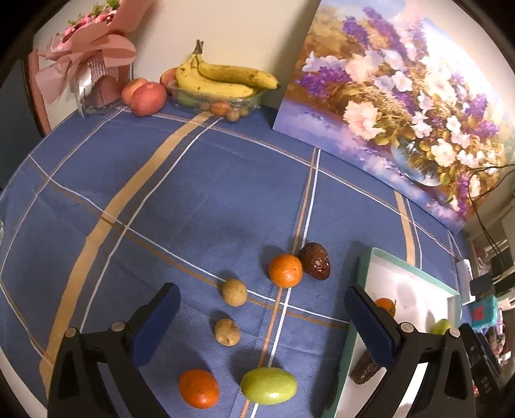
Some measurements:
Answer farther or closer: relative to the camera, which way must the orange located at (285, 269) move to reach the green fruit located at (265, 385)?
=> Closer
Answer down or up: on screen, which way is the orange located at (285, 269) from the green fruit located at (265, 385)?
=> Up
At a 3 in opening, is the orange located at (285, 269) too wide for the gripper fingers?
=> No
